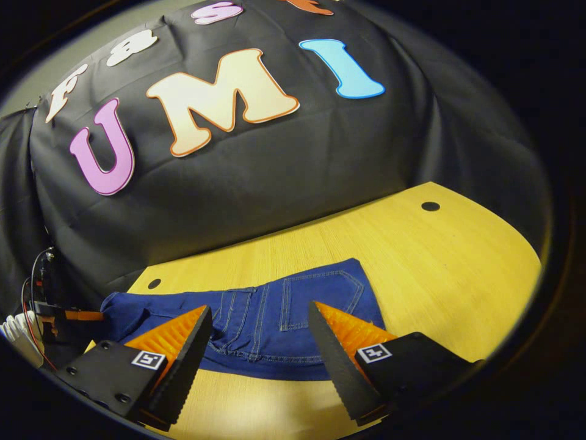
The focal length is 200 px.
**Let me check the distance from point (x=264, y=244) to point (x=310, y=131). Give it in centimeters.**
37.0 cm

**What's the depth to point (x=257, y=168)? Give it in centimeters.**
47.7 cm

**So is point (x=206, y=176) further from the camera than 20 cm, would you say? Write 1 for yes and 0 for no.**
1

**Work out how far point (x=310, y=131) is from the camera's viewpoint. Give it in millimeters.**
463 mm

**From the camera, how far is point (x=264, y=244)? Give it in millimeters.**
538 mm

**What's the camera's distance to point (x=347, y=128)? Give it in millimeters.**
475 mm

